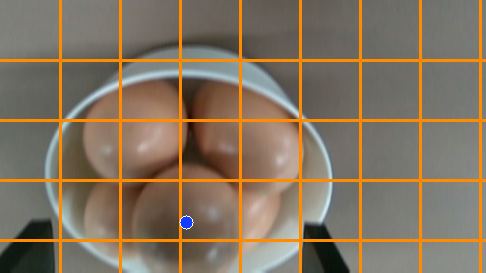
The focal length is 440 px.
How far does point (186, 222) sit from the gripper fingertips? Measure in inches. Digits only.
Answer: 0.5
